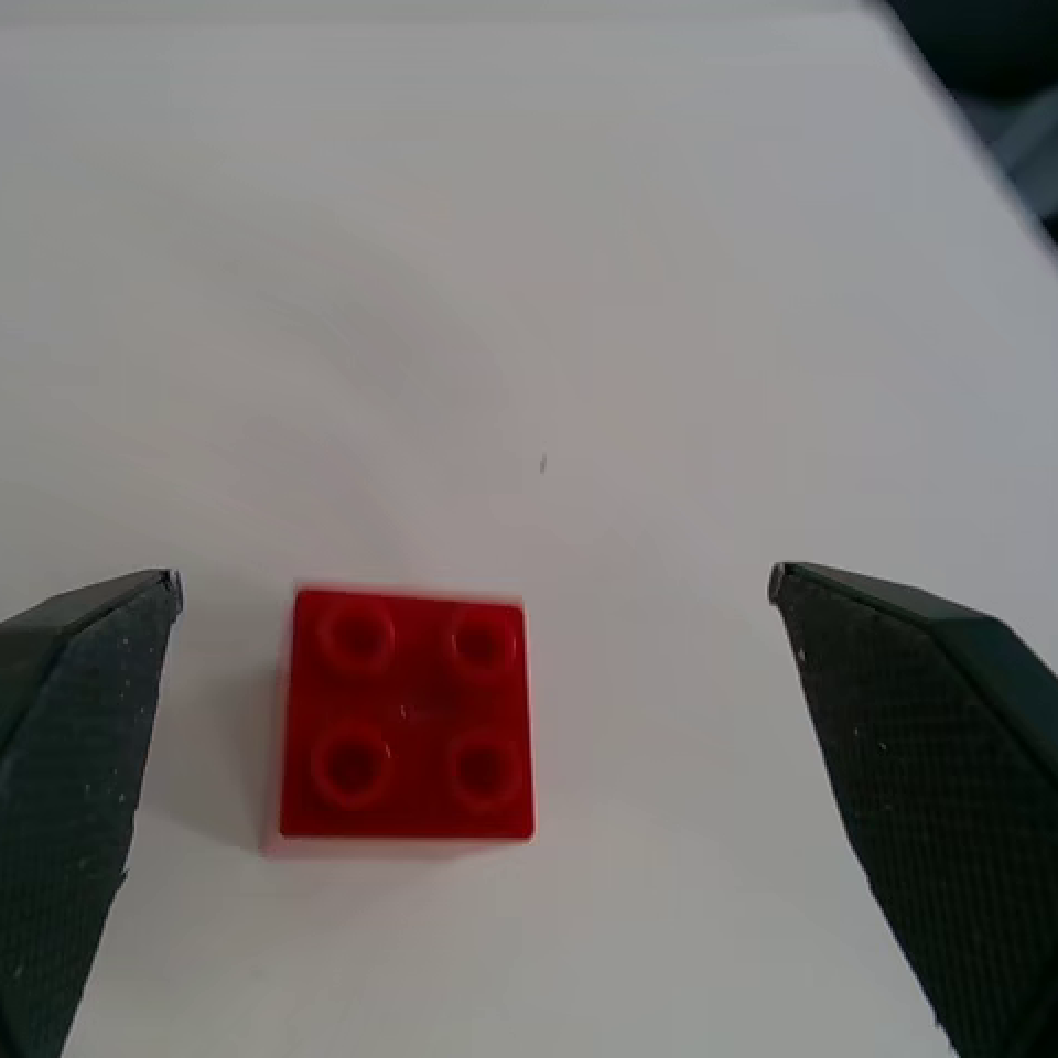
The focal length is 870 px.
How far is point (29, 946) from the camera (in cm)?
6.5
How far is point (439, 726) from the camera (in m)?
0.113
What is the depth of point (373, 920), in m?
0.126
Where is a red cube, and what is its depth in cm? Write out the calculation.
Position in the image: (406, 715)
Opposite edges: (405, 839), (411, 592)
Size in the image = sqrt((411 - 405)^2 + (839 - 592)^2) = 247 px
Actual size ≈ 3.1 cm
Distance = focal length * actual size / size in the image = 870 * 3.1 / 247 = 10.9 cm
